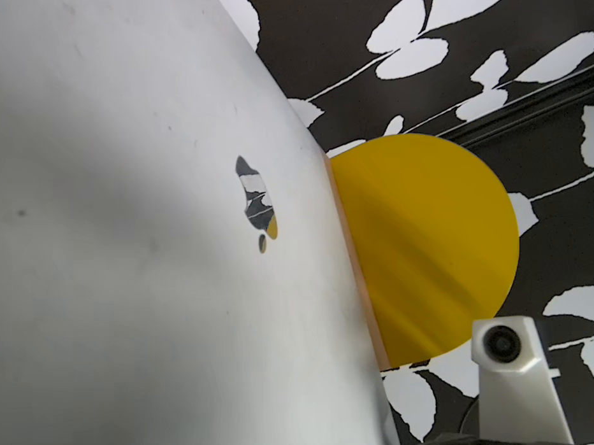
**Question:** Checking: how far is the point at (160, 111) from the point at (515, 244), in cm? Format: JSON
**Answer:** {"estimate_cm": 31.7}

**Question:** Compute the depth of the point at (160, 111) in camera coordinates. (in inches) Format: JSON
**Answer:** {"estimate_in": 5.4}

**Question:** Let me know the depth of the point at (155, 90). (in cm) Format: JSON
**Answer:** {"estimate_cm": 13.9}

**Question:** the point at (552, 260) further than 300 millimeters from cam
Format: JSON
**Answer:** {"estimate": true}

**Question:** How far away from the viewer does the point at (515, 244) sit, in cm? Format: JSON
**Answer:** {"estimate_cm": 36.5}

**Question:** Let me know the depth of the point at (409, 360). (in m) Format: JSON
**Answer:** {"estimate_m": 0.372}

